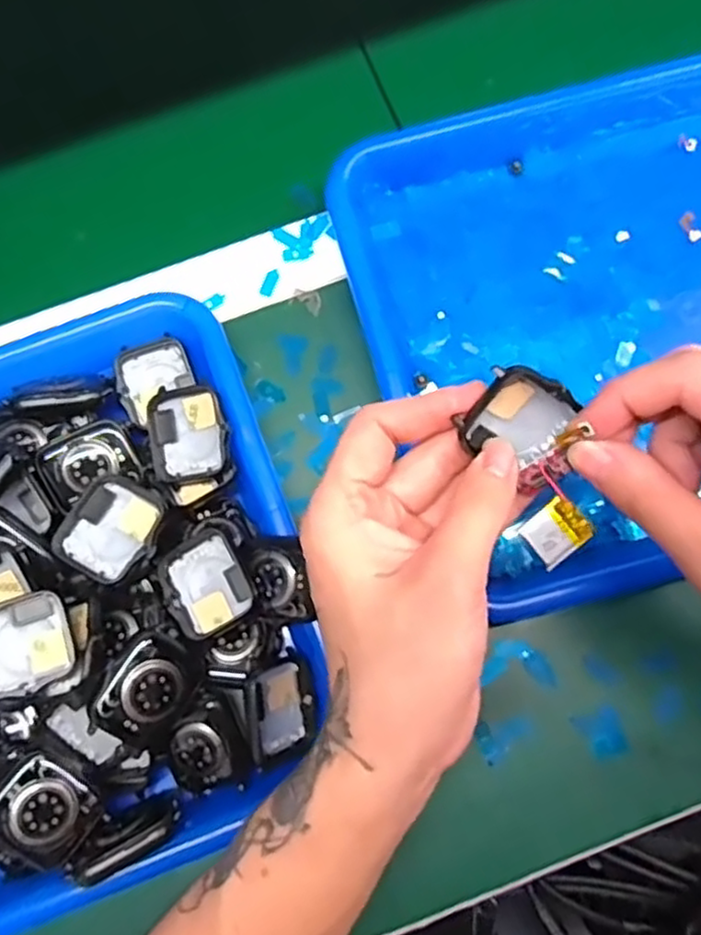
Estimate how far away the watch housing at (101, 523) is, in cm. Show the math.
Endpoints: (138, 485), (82, 572)
Real size ≈ 4.5 cm
Apparent size = √((138 - 82)² + (572 - 485)²) = 103 px
Focal length ≈ 710 px
Depth = focal length × real size / apparent size = 710 × 4.5 / 103 = 31.0 cm
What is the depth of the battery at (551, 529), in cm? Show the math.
Endpoints: (534, 550), (580, 511)
Real size ≈ 2.2 cm
Apparent size = √((580 - 534)² + (550 - 511)²) = 60 px
Depth = focal length × real size / apparent size = 710 × 2.2 / 60 = 26.0 cm
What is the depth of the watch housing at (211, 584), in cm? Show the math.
Endpoints: (180, 545), (228, 626)
Real size ≈ 4.2 cm
Apparent size = √((228 - 180)² + (626 - 545)²) = 94 px
Depth = focal length × real size / apparent size = 710 × 4.2 / 94 = 31.7 cm
